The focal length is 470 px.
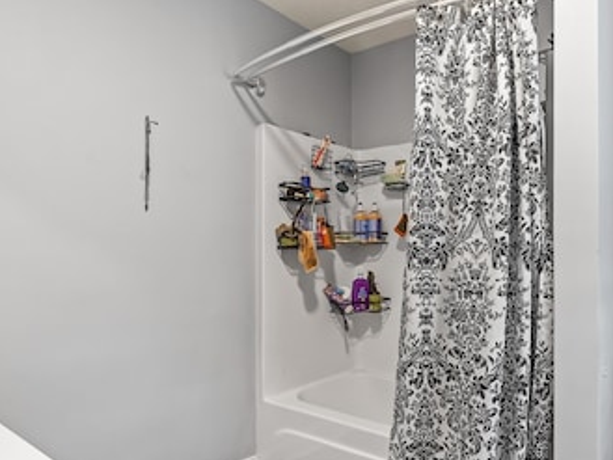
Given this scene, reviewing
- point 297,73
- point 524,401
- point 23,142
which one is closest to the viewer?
point 524,401

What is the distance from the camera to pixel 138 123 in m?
2.15

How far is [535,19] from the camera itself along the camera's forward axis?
1.43 metres

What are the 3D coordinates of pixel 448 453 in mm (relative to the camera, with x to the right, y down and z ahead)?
(490, 764, 1505)

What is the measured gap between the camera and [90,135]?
2028 millimetres

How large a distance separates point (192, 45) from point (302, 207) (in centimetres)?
93

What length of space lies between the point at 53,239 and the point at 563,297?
1.79m

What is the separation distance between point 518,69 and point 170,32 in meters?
1.55

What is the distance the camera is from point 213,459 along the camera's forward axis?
2.32 m

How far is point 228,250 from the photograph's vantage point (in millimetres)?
2414

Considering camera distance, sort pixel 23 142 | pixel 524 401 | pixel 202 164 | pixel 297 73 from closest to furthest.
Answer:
pixel 524 401
pixel 23 142
pixel 202 164
pixel 297 73

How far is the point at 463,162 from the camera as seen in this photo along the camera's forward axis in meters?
1.52

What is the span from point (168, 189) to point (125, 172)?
0.18 meters

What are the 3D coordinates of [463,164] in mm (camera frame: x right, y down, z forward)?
(541, -222, 1520)

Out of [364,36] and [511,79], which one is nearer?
[511,79]

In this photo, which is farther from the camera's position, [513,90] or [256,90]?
[256,90]

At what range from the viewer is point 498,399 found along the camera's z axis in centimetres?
134

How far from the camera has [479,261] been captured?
1.44 metres

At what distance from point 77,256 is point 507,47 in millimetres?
1739

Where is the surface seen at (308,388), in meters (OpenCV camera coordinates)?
(0.04, 0.87, 2.58)

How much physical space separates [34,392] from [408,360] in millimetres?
1332

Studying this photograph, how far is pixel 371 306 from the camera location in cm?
274

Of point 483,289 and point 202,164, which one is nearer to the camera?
point 483,289
